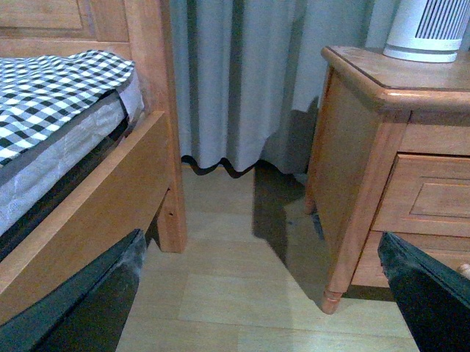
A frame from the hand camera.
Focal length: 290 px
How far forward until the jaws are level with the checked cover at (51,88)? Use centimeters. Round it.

Approximately 27 centimeters

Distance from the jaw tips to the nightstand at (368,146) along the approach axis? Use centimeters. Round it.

Approximately 32 centimeters

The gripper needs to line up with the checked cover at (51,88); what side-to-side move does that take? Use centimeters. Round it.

Left by 22 centimeters

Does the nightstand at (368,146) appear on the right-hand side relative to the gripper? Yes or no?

Yes

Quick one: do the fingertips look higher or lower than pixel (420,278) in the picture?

Higher

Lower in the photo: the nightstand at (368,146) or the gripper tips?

The gripper tips

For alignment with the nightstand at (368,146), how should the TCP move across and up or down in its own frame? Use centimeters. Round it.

Right by 19 centimeters / down by 10 centimeters

